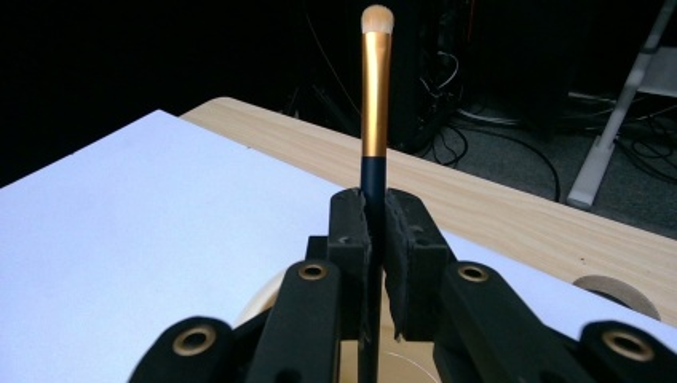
1. Point to the makeup brush.
(x=372, y=102)
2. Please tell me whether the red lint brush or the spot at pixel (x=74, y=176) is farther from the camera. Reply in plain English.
I can't answer that: there isn't a red lint brush in the photo.
